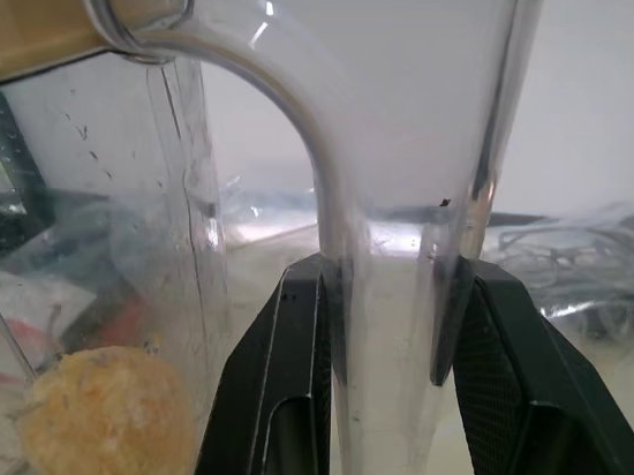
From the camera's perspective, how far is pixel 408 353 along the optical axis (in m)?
0.09

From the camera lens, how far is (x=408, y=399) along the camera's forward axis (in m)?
0.10

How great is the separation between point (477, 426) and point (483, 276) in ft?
0.08

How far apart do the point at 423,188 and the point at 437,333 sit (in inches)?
1.13

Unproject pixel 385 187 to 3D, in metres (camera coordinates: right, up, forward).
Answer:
(0.011, 0.008, 0.071)

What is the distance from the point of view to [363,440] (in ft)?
0.34

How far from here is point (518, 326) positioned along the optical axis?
0.07 m

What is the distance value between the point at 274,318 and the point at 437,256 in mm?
28

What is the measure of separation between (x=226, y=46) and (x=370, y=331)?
5.3 cm

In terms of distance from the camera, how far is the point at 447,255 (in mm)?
73

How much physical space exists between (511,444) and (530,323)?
18 millimetres

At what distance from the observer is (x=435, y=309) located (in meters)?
0.08

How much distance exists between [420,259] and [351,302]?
0.02m

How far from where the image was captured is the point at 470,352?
7.6 centimetres

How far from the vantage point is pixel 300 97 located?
0.222 feet

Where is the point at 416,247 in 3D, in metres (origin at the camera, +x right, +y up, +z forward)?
(0.016, -0.002, 0.073)

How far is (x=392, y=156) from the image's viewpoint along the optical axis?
0.228ft

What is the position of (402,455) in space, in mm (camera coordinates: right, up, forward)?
(20, -51, 106)
